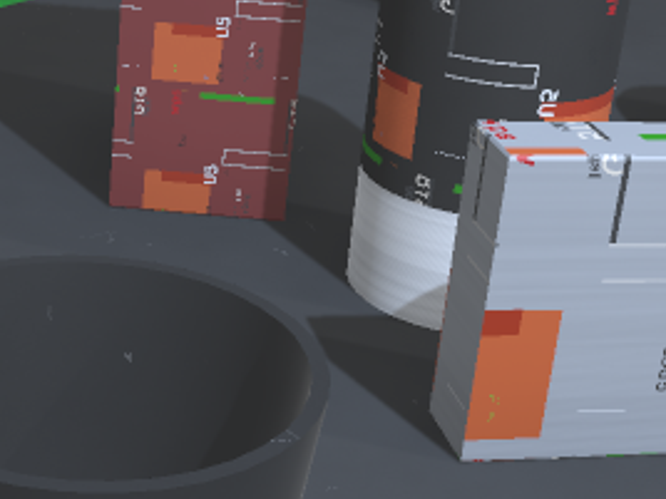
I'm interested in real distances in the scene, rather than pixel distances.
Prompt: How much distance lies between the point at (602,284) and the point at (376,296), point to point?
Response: Measured in 3D, the distance from the point at (602,284) to the point at (376,296) is 108 millimetres.

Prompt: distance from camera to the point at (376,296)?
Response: Seen from the camera, the point at (376,296) lies at a depth of 502 millimetres.

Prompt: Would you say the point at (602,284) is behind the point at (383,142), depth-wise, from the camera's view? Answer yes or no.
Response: No

